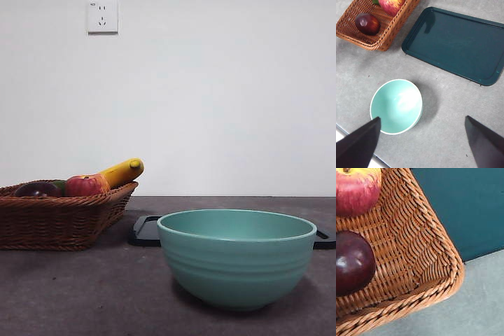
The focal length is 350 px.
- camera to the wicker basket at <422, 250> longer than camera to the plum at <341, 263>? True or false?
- true
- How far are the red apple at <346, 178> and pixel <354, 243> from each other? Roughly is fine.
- 7 centimetres
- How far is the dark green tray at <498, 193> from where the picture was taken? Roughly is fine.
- 49 centimetres
